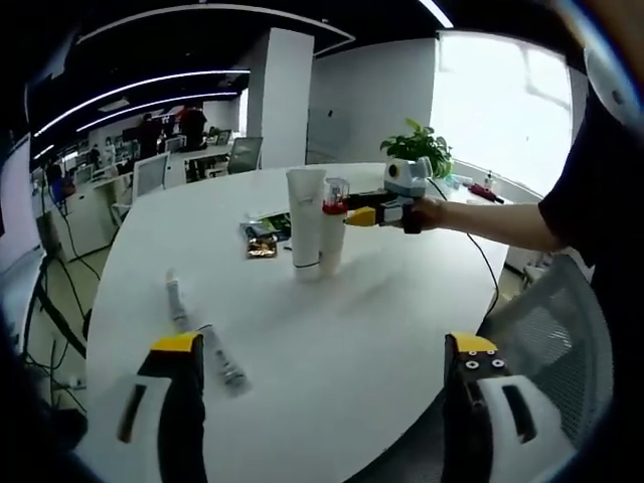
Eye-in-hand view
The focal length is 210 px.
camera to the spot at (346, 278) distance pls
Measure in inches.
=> 14.8 in
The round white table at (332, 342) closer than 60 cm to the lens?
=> yes
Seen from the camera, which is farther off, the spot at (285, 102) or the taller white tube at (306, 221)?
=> the spot at (285, 102)
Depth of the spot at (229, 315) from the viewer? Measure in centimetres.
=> 28.0 cm
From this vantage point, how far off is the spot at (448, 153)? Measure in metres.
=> 1.022 m
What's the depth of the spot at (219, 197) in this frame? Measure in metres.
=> 0.703 m
